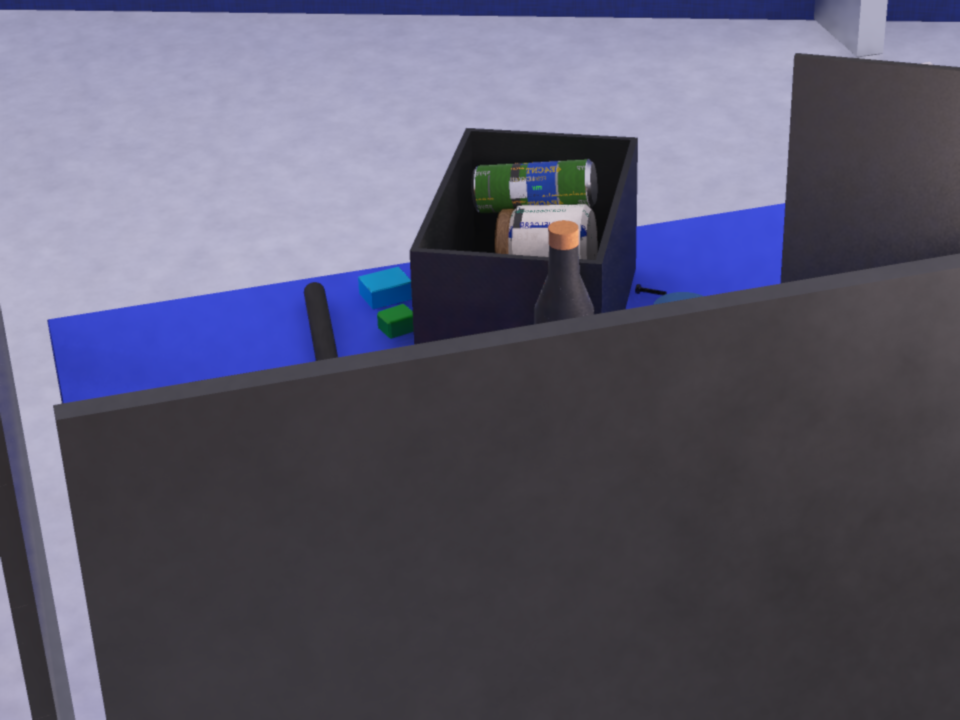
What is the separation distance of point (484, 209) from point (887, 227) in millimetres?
508

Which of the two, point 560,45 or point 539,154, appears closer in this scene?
point 539,154

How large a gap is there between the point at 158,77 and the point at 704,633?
11.178 feet

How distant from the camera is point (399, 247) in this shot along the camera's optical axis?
157.19 inches

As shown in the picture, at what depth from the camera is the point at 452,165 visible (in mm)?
2195

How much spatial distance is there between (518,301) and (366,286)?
0.942ft

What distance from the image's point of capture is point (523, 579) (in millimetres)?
1537

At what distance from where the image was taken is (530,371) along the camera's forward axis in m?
1.439

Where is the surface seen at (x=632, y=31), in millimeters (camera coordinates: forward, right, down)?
(4920, 381, -821)

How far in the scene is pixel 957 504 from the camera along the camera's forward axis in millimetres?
1622

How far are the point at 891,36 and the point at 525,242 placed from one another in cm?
295.8

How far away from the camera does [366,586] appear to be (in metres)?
1.499

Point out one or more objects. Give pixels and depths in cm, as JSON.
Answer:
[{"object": "can", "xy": [534, 185], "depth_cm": 217.0}]

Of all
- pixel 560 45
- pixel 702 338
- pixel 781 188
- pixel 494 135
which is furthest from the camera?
pixel 560 45

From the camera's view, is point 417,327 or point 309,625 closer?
point 309,625

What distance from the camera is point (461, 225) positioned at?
225.8 centimetres

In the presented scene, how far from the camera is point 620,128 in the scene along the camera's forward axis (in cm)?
444.2

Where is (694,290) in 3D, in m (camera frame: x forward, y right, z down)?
(2.284, 0.249, -0.081)
